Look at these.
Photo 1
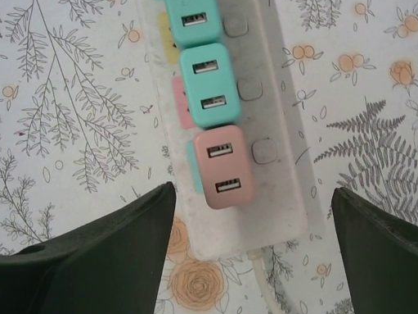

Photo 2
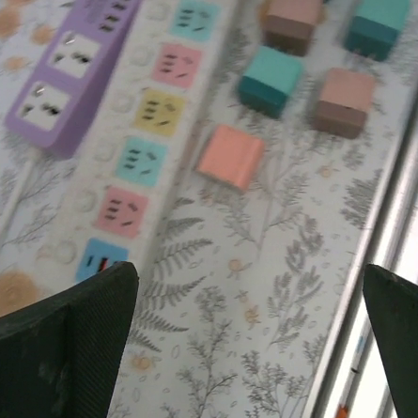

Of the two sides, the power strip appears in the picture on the left.
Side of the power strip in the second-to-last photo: right.
